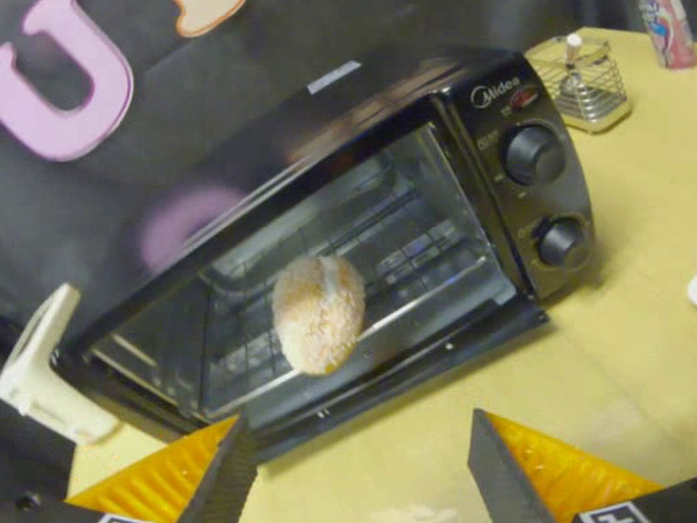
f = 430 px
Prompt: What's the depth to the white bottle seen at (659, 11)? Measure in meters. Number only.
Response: 0.360

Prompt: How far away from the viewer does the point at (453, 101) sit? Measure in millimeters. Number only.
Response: 179

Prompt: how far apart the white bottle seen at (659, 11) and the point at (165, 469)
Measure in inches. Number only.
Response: 27.2

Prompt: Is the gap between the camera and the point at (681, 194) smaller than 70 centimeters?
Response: Yep.

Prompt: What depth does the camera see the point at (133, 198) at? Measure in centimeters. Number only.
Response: 68.9

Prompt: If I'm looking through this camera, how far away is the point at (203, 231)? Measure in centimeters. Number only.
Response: 19.9

